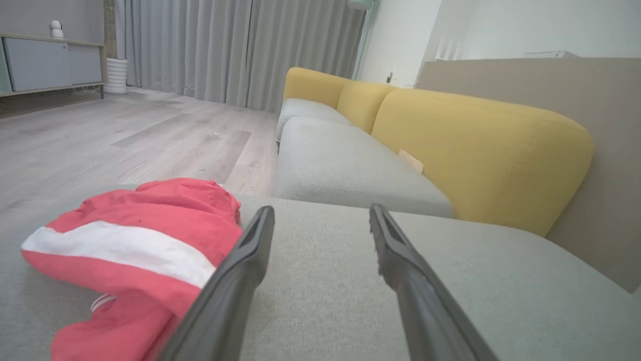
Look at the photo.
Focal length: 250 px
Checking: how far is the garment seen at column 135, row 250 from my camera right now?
18.7 centimetres
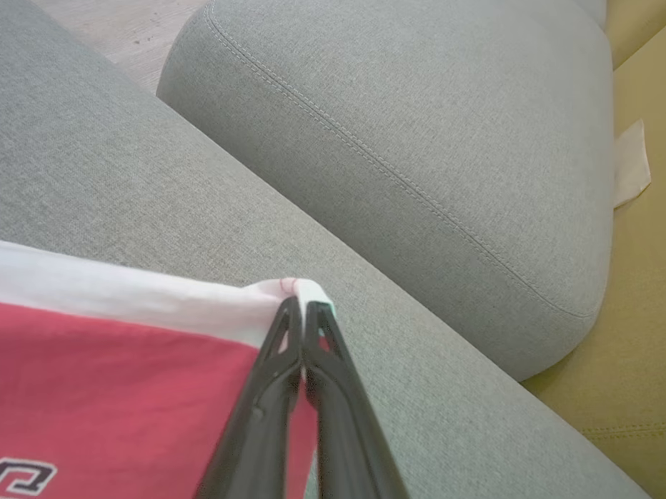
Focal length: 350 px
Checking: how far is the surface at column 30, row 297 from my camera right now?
10.8 centimetres
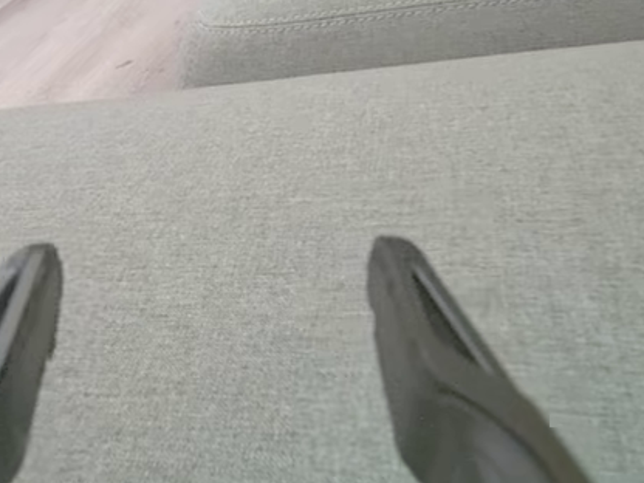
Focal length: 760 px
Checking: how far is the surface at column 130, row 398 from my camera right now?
19.1 centimetres
